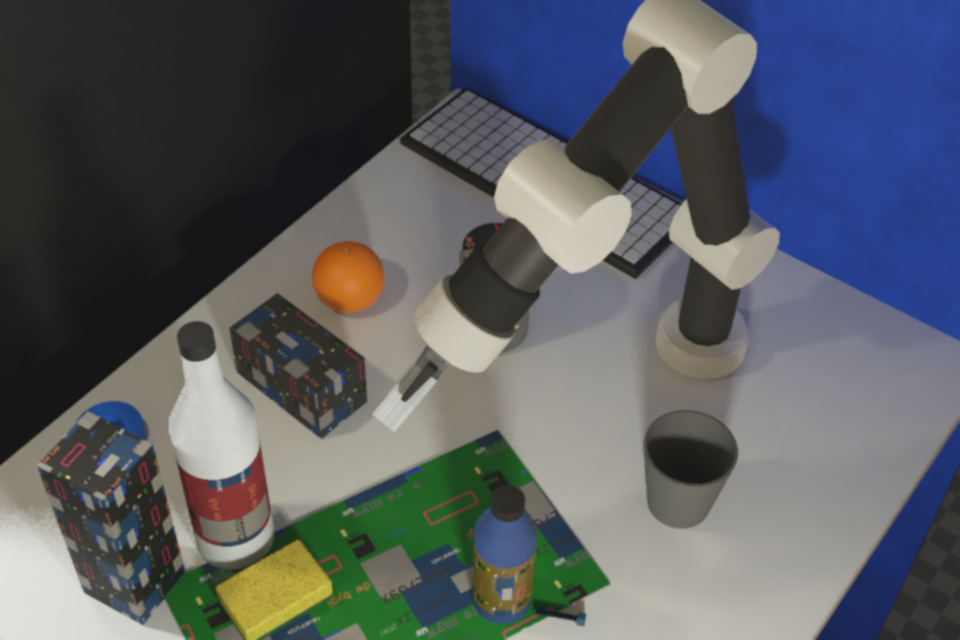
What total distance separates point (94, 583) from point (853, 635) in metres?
1.178

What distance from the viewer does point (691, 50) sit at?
1.126 m

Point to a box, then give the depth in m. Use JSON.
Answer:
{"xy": [113, 516], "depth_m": 1.183}

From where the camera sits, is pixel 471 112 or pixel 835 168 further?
pixel 471 112

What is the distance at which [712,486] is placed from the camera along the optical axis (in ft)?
4.348

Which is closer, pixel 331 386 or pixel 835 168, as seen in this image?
pixel 331 386

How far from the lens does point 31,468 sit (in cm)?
142.8

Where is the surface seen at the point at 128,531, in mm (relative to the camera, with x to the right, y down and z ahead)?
(-303, 182, 1217)

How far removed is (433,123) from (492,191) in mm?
137

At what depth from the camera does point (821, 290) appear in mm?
1614

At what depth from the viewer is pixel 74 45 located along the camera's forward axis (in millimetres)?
1367

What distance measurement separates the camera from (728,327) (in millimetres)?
1499

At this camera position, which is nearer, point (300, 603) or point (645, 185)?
point (300, 603)

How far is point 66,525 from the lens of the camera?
1237mm

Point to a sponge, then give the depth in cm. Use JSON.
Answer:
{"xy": [274, 591], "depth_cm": 130.5}

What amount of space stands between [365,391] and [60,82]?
17.06 inches

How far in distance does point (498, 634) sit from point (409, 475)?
0.653 feet

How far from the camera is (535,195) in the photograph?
1.100m

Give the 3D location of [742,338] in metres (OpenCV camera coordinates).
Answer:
(0.282, 0.020, 1.517)
